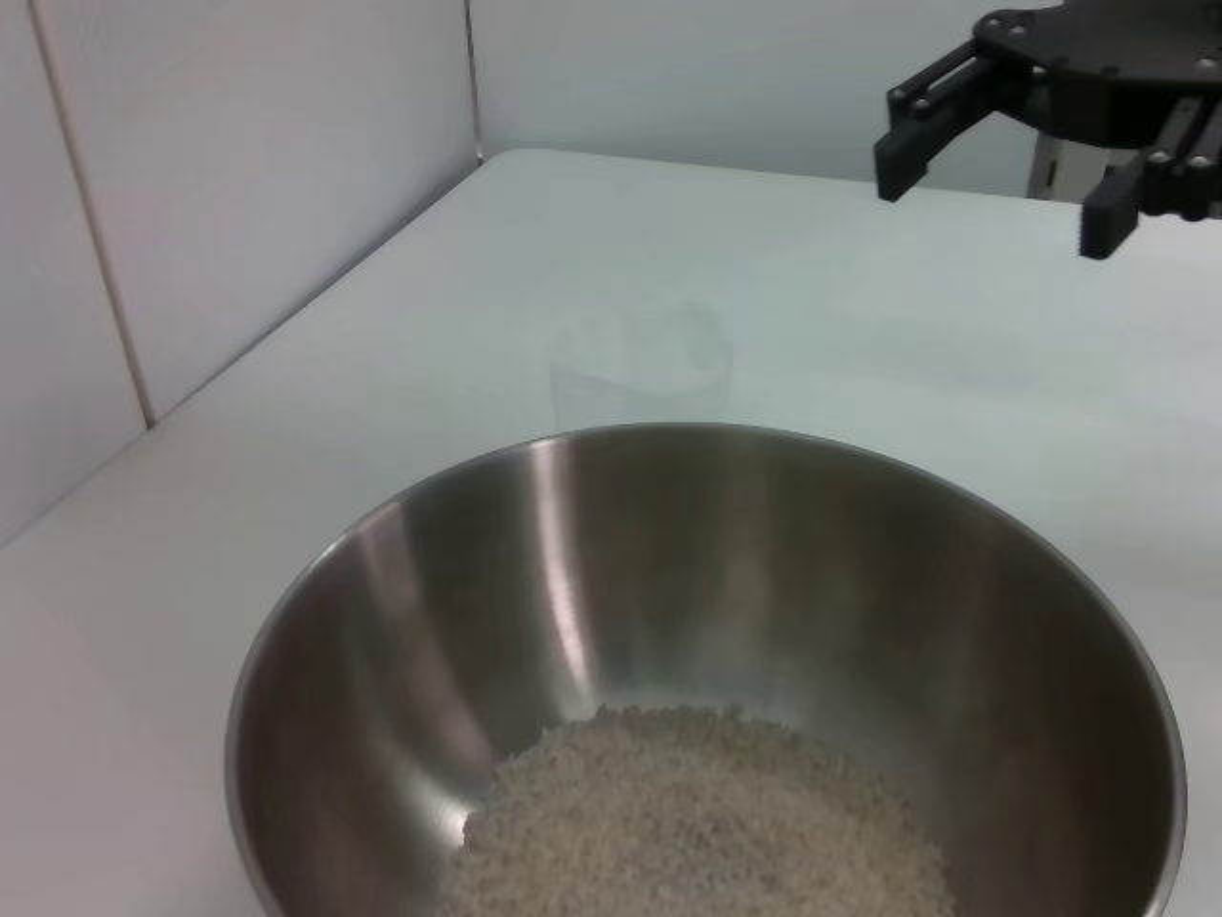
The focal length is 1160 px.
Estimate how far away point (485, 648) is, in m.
0.372
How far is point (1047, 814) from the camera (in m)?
0.313
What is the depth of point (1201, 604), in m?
0.426
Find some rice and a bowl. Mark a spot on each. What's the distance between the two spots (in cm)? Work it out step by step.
Rice: at (642, 812), depth ≈ 35.5 cm
Bowl: at (812, 583), depth ≈ 38.2 cm
Gap across the image ≈ 8.8 cm
Depth gap = 38.2 - 35.5 = 2.7 cm
Total distance = sqrt(gap across the image^2 + depth gap^2) = sqrt(8.8^2 + 2.7^2) = 9.2 cm
